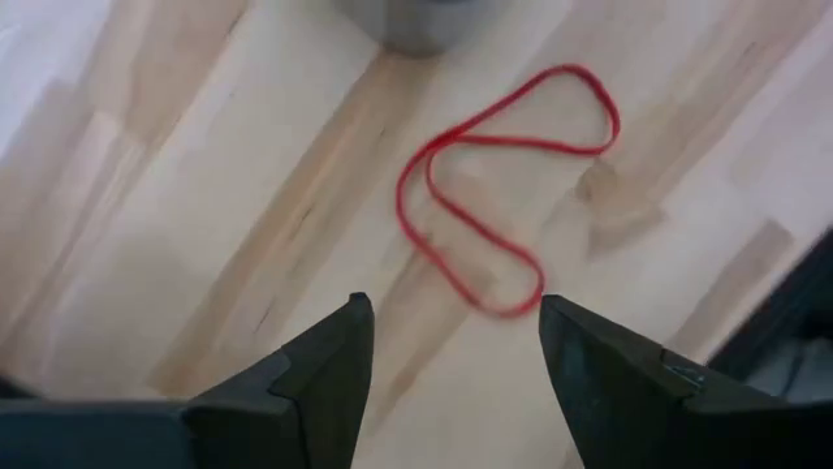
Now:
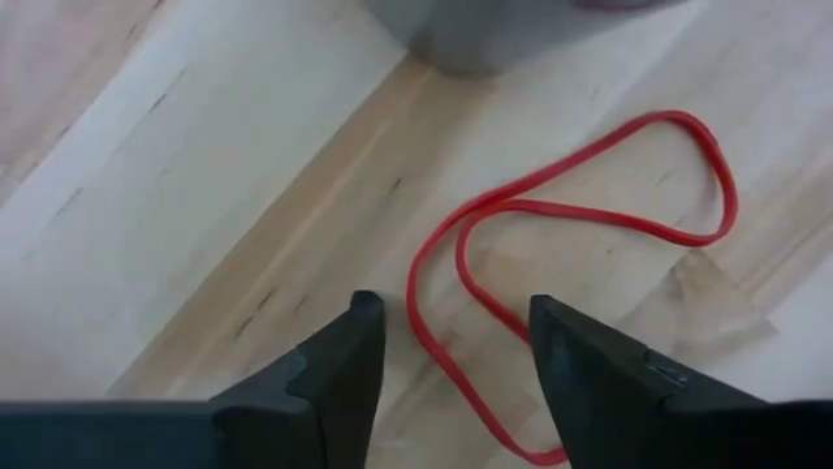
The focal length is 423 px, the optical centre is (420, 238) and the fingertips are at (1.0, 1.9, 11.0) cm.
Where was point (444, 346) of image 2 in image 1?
[425, 240]
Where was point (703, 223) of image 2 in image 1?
[599, 140]
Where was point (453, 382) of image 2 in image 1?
[434, 265]
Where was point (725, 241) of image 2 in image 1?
[618, 152]
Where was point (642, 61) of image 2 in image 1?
[542, 34]
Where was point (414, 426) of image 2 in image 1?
[411, 295]
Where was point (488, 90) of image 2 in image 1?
[438, 65]
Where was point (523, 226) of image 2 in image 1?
[471, 153]
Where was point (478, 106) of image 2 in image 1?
[431, 76]
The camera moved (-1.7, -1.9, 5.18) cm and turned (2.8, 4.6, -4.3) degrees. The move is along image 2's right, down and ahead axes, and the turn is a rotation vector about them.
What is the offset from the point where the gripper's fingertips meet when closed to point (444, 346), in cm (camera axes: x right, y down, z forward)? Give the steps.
In image 1: (425, 240)
Lens distortion: small
Without the rotation = (425, 240) rotated by (-2.8, -4.6, 4.3) degrees = (390, 260)
Disparity in y = 260 - 346 = -86 px
Pixels from centre = 260 - 238 = 22 px
Depth = (focal length × move down - pixels from centre × move ahead) / disparity = (423 × (-1.9) - 22 × 5.18) / (-86) = (-803.7 - 113.96) / (-86) = -917.66 / (-86) = 10.7 cm
Right of the camera = (x - centre x) × depth / focal length = (444 - 420) × 10.7 / 423 = 0.6 cm
Down from the camera = (y - centre y) × depth / focal length = (346 - 238) × 10.7 / 423 = 2.7 cm
From the fingertips = (right, down, depth) - fingertips = (0.6, 2.7, 10.7) - (1.0, 1.9, 11.0) = (-0.4, 0.8, -0.3) cm
Between the fingers? yes
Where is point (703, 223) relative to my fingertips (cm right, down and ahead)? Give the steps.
In image 1: (599, 140)
Lens distortion: small
Without the rotation = (599, 140) rotated by (-2.8, -4.6, 4.3) degrees = (565, 176)
Disparity in x = 565 - 703 = -138 px
Pixels from centre = 565 - 420 = 145 px
Depth = (focal length × move right - pixels from centre × move ahead) / disparity = (423 × (-1.7) - 145 × 5.18) / (-138) = (-719.1 - 751.1) / (-138) = -1470.2 / (-138) = 10.7 cm
Right of the camera = (x - centre x) × depth / focal length = (703 - 420) × 10.7 / 423 = 7.2 cm
Down from the camera = (y - centre y) × depth / focal length = (223 - 238) × 10.7 / 423 = -0.4 cm
From the fingertips = (right, down, depth) - fingertips = (7.2, -0.4, 10.7) - (1.0, 1.9, 11.0) = (6.2, -2.3, -0.3) cm
Between the fingers? no
